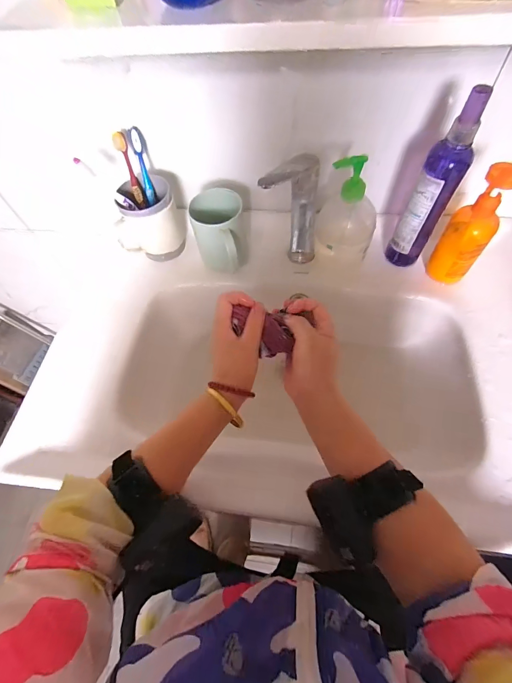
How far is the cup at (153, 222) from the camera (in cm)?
54.2
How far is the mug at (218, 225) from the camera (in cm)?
50.5
